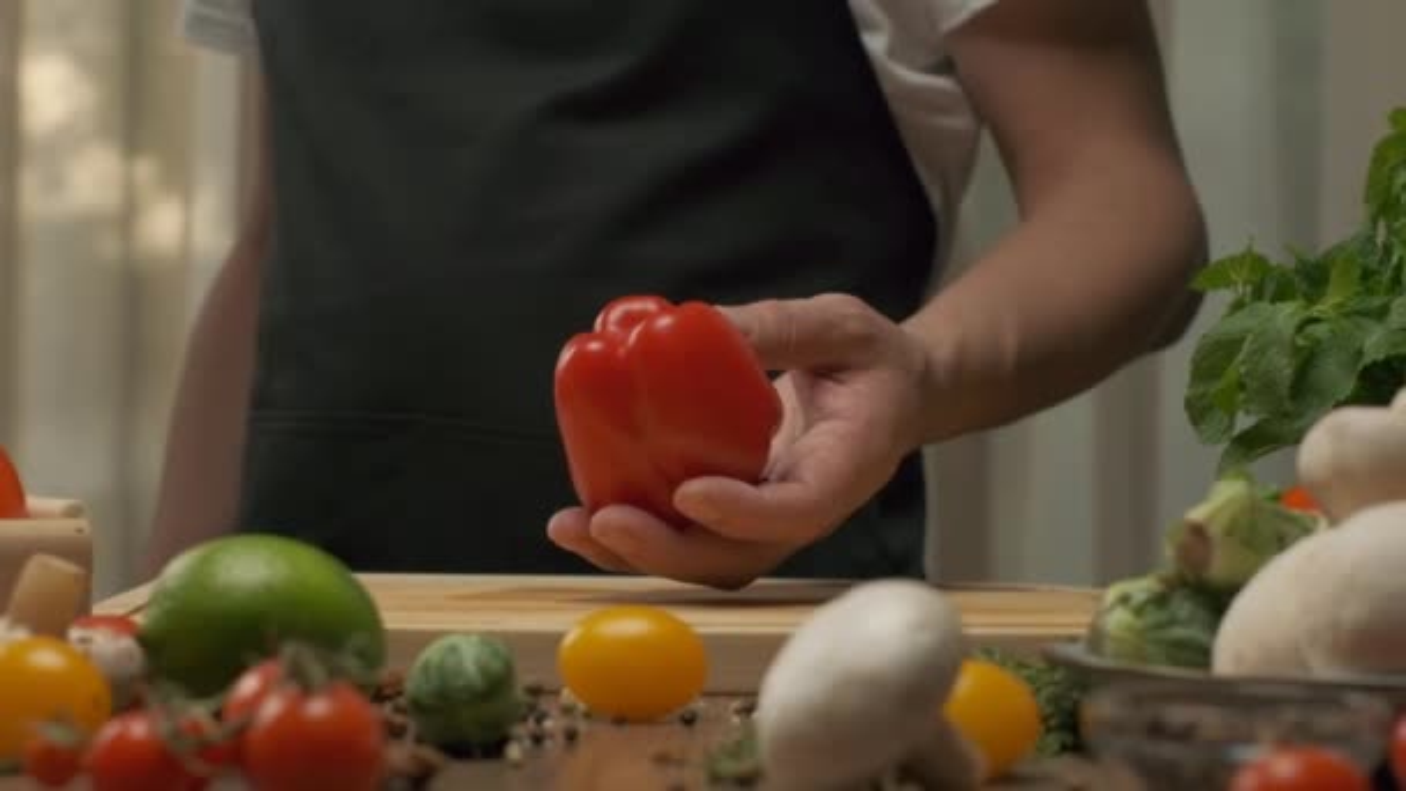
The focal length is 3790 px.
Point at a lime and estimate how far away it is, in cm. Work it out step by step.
Location: (253, 609)
Opposite edges: (142, 621), (371, 597)
Apparent span = sqrt((371 - 142)^2 + (621 - 597)^2) = 230 px
Actual span ≈ 6.3 cm
Depth = focal length * actual span / apparent span = 3790 * 6.3 / 230 = 103.8 cm
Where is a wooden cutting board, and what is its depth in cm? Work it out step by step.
Location: (708, 609)
Opposite edges: (98, 609), (1090, 616)
Apparent span = sqrt((1090 - 98)^2 + (616 - 609)^2) = 992 px
Actual span ≈ 35.4 cm
Depth = focal length * actual span / apparent span = 3790 * 35.4 / 992 = 135.2 cm
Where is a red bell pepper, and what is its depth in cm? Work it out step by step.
Location: (660, 403)
Opposite edges: (560, 431), (766, 375)
Apparent span = sqrt((766 - 560)^2 + (431 - 375)^2) = 213 px
Actual span ≈ 8.2 cm
Depth = focal length * actual span / apparent span = 3790 * 8.2 / 213 = 145.9 cm
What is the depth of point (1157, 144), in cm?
168.9
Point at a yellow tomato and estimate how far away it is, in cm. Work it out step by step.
Location: (632, 662)
Opposite edges: (558, 658), (706, 667)
Apparent span = sqrt((706 - 558)^2 + (667 - 658)^2) = 148 px
Actual span ≈ 4.4 cm
Depth = focal length * actual span / apparent span = 3790 * 4.4 / 148 = 112.7 cm
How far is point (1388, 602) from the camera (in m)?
0.949
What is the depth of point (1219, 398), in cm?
132.8
